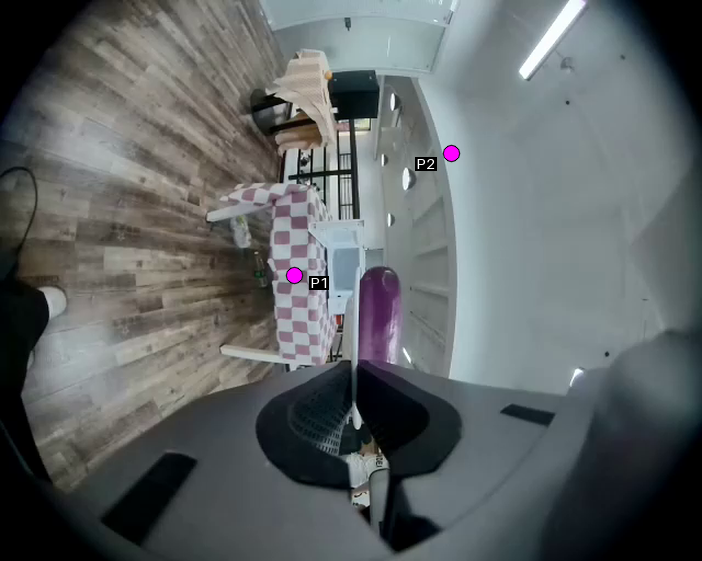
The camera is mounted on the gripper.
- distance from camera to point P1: 81.1 centimeters
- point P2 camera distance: 174.6 centimeters
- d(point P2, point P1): 255.5 centimeters
